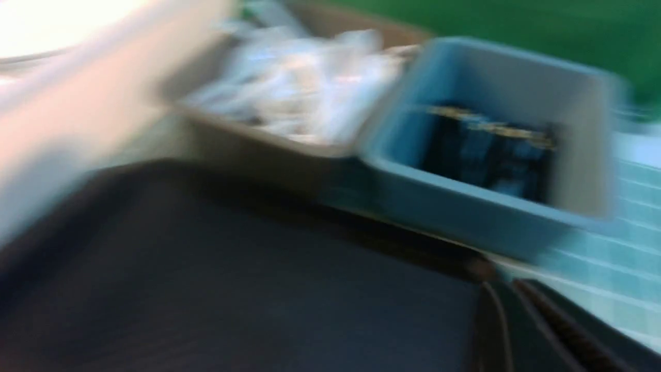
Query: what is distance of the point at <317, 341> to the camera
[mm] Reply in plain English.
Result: Relative to the camera, the point at <317, 341> sits at a depth of 367mm.
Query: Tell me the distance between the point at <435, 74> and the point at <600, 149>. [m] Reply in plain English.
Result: Between the point at <435, 74> and the point at <600, 149>, the distance is 0.219m.
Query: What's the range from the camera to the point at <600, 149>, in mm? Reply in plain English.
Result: The z-distance from the camera to the point at <600, 149> is 464mm.
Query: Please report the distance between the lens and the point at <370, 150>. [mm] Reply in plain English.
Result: In camera coordinates, the point at <370, 150> has a depth of 432mm.
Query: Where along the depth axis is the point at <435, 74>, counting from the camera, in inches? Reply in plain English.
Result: The depth of the point at <435, 74> is 23.5in.
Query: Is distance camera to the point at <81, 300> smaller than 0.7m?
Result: yes
